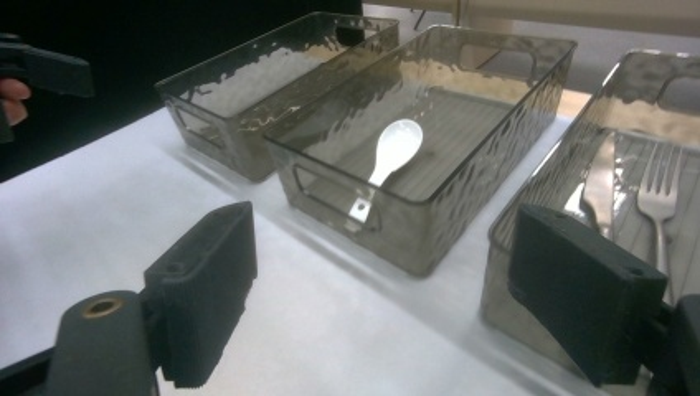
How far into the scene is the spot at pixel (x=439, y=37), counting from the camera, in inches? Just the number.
16.2

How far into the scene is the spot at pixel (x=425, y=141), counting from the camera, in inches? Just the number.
14.7

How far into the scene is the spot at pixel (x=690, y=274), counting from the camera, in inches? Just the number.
9.0

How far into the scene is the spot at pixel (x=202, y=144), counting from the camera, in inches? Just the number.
15.7

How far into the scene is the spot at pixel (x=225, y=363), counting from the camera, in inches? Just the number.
9.1

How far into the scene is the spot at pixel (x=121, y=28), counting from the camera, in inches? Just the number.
20.7

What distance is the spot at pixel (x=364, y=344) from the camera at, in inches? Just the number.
8.9

